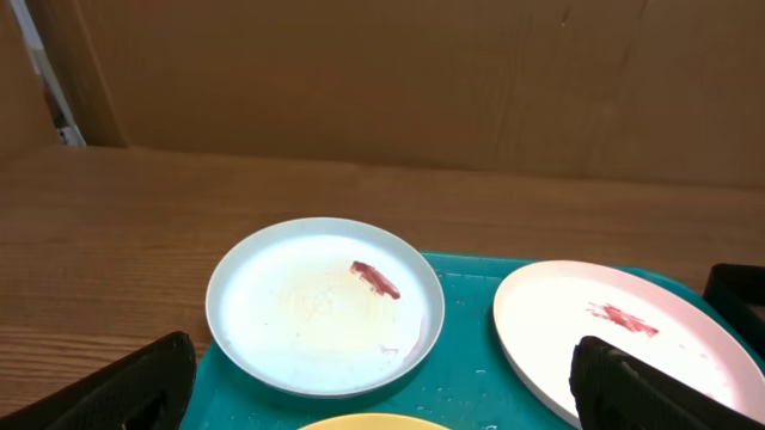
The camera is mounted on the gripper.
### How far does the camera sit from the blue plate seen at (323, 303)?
approx. 0.321 m

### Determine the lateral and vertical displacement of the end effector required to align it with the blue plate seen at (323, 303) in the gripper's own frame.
left 0.050 m; down 0.134 m

